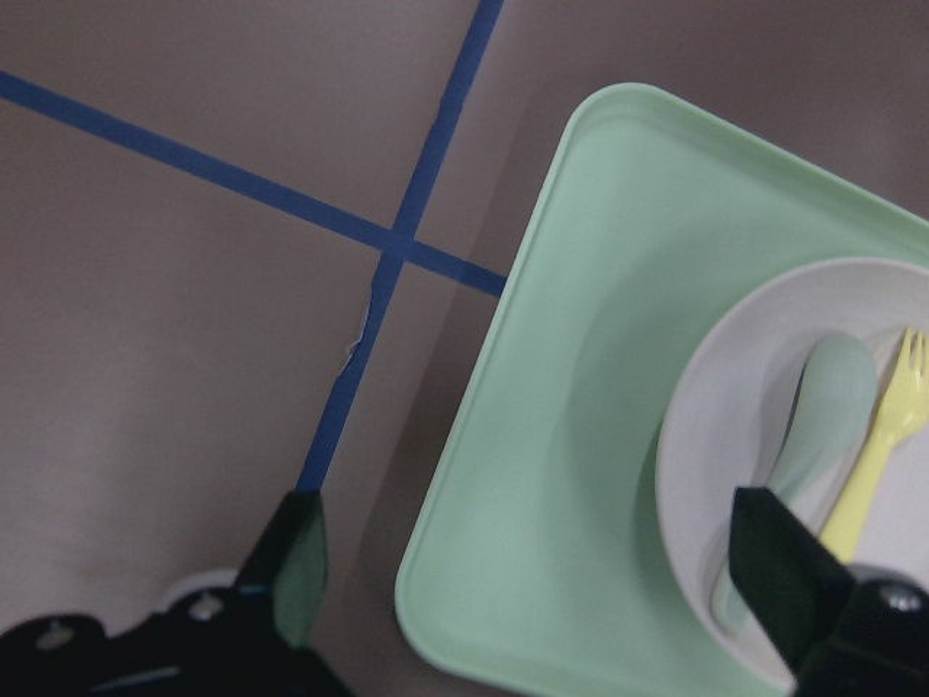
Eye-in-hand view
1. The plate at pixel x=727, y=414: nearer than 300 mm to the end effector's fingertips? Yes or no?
yes
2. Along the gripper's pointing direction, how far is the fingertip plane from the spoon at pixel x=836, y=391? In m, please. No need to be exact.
0.14
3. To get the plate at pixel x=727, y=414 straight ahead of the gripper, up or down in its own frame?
down
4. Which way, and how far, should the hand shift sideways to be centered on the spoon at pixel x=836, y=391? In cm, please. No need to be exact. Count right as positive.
14
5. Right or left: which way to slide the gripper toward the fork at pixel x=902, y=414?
right
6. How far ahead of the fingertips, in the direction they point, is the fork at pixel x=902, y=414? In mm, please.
151
